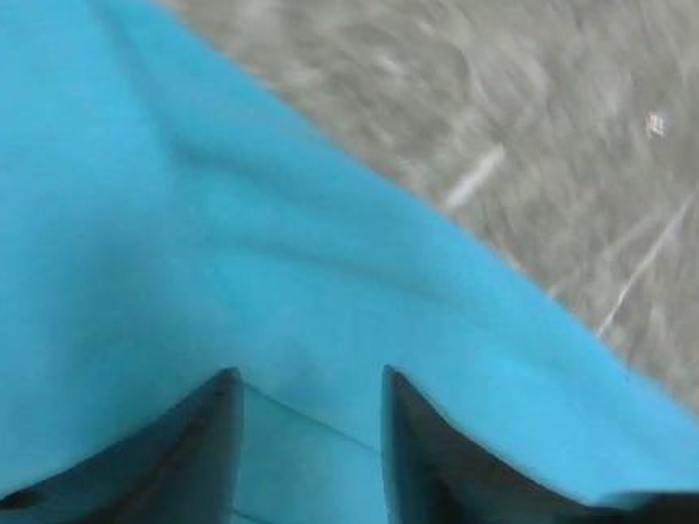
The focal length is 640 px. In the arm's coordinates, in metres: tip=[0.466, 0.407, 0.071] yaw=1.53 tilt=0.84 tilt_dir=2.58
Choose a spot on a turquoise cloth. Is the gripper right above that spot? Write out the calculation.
Turquoise cloth: pixel (64, 217)
Spot straight below the gripper: (241, 347)
Gap right in the picture ≈ -0.047 m
Gap up in the picture ≈ 0.039 m
Picture right, in the arm's axes = (cos(yaw), sin(yaw)) = (cos(1.53), sin(1.53)) = (0.041, 0.999)
Picture up, in the arm's axes = (-sin(yaw), cos(yaw)) = (-0.999, 0.041)
Move = gap right * picture right + gap up * picture up = -0.047 * (0.041, 0.999) + 0.039 * (-0.999, 0.041) = (-0.041, -0.045) m
New position = tip + move = (0.466, 0.407) + (-0.041, -0.045) = (0.425, 0.362) m
Length of the move = sqrt((-0.041)^2 + (-0.045)^2) = 0.061 m
Lined up (within 0.02 m)? 0.061 >= 0.02, so no
